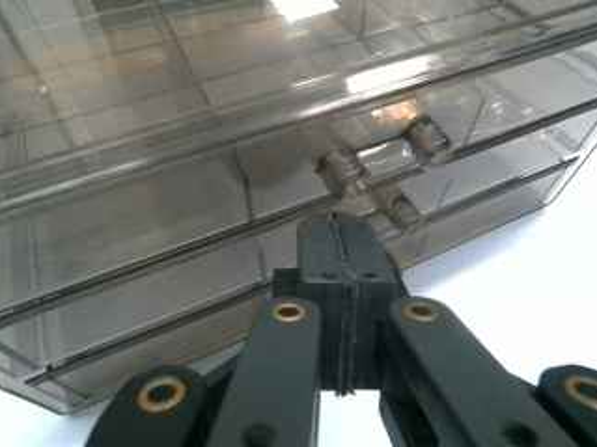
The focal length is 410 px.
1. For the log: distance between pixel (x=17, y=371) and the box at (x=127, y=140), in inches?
3.1 in.
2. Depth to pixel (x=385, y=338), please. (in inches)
2.9 in.
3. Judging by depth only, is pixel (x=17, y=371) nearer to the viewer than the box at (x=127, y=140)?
No.
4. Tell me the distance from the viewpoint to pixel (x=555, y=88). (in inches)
5.0 in.
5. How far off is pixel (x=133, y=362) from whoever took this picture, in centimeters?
13.7 cm.
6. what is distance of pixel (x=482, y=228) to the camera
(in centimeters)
18.8 cm.
